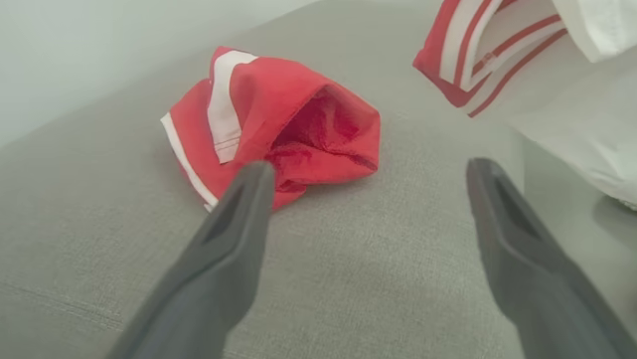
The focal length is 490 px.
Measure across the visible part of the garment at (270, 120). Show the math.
Real span: about 15.6 cm
Edges: (176, 155), (348, 91)
Span in the image = sqrt((348 - 176)^2 + (155 - 91)^2) = 184 px
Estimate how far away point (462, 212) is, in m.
0.41
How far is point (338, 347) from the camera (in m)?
0.33
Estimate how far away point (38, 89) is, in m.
0.69
